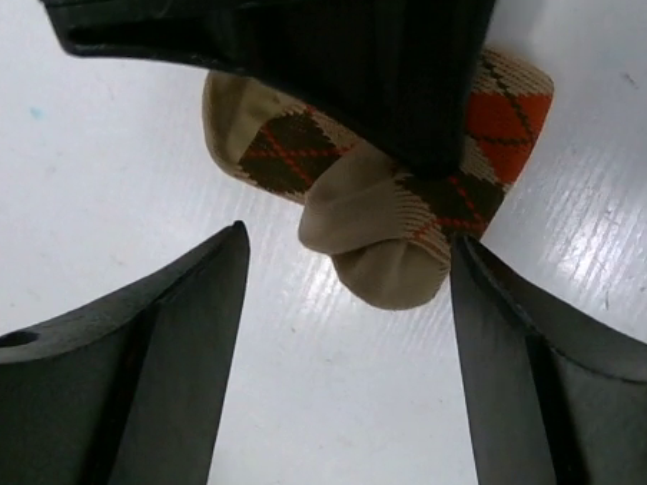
How far ahead of the fingertips, along the gripper's axis, is the argyle sock at pixel 384,223? -> 0.8 inches
